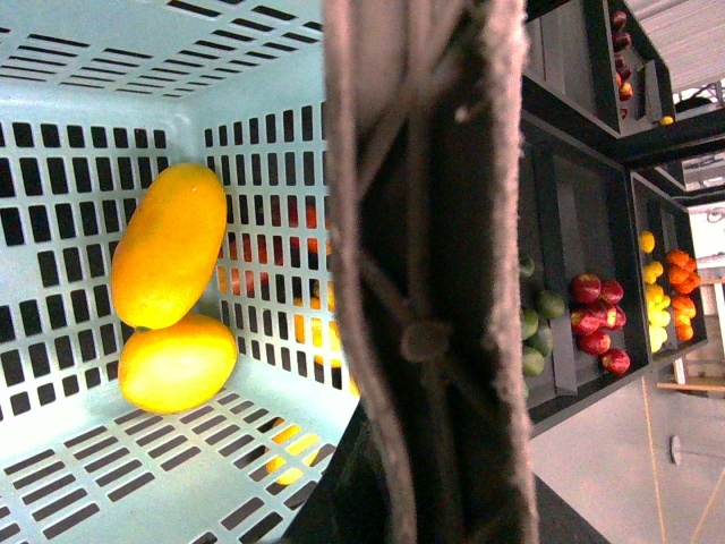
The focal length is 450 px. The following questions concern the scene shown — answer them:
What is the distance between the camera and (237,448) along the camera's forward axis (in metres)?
0.28

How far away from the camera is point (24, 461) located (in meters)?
0.26

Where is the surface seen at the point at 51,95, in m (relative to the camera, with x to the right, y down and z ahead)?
(-0.178, -0.104, 0.256)

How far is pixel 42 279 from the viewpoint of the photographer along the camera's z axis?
26.7cm

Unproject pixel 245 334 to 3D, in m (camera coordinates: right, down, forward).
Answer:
(-0.085, 0.041, 0.329)

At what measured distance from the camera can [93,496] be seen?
23.8cm

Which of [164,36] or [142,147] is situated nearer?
[164,36]

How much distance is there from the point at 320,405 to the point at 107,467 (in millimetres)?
127

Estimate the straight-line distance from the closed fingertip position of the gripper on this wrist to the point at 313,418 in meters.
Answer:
0.21

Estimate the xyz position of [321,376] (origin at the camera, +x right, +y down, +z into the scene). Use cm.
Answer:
(-2.7, 6.5, 29.7)

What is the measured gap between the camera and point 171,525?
22.5 centimetres

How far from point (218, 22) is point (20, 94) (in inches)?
5.56

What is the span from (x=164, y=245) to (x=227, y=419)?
0.12 meters

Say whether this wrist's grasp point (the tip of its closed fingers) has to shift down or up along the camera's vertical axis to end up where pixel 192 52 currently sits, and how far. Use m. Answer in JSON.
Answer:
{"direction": "up", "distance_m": 0.131}

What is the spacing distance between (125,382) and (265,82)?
0.656 ft

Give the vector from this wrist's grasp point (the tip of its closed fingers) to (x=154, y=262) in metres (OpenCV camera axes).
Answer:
(-0.127, -0.030, 0.154)

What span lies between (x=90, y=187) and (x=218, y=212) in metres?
0.08

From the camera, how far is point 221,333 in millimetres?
307

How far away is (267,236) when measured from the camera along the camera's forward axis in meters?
0.29

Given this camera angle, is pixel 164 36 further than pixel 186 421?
No

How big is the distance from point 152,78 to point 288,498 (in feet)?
0.81

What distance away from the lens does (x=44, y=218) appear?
0.26 meters

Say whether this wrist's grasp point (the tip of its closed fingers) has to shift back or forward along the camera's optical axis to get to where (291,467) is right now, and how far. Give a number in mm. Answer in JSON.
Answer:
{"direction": "forward", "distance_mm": 157}

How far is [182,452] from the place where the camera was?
0.884ft
